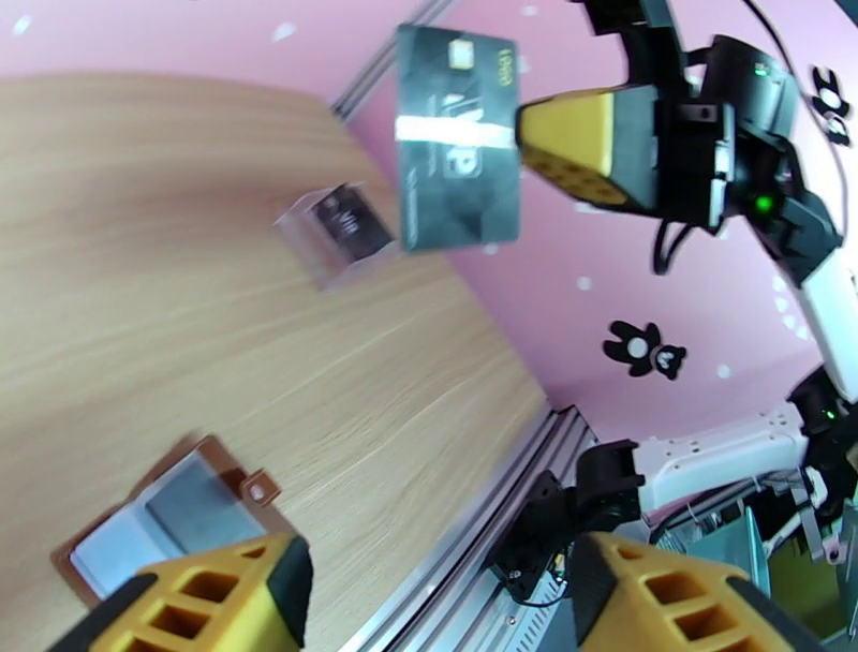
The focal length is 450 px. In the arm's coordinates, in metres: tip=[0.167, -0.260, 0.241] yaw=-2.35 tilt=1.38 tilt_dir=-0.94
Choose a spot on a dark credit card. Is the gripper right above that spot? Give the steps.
Dark credit card: at (460, 164)
Spot straight below the gripper: (197, 618)
Error right in the image ≈ -0.020 m, ignoring height (the point only appears right of the landing spot because of the viewpoint)
Error up in the image ≈ 0.124 m
Image right, in the arm's axes = (cos(yaw), sin(yaw)) = (cos(-2.35), sin(-2.35)) = (-0.703, -0.711)
Image up, in the arm's axes = (-sin(yaw), cos(yaw)) = (0.711, -0.703)
Move = error right · image right + error up · image up = -0.020 · (-0.703, -0.711) + 0.124 · (0.711, -0.703) = (0.102, -0.073) m
Goal = tip + move = (0.167, -0.260) + (0.102, -0.073) = (0.269, -0.333) m
Distance to move = √(0.102² + (-0.073)²) = 0.125 m
Lined up (within 0.02 m)? 0.125 ≥ 0.02, so no
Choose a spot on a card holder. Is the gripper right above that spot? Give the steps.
Card holder: at (254, 490)
Spot straight below the gripper: (197, 618)
Error right in the image ≈ 0.007 m
Error up in the image ≈ 0.087 m
Image right, in the arm's axes = (cos(yaw), sin(yaw)) = (cos(-2.35), sin(-2.35)) = (-0.703, -0.711)
Image up, in the arm's axes = (-sin(yaw), cos(yaw)) = (0.711, -0.703)
Move = error right · image right + error up · image up = 0.007 · (-0.703, -0.711) + 0.087 · (0.711, -0.703) = (0.057, -0.066) m
Goal = tip + move = (0.167, -0.260) + (0.057, -0.066) = (0.224, -0.326) m
Distance to move = √(0.057² + (-0.066)²) = 0.087 m
Lined up (within 0.02 m)? 0.087 ≥ 0.02, so no
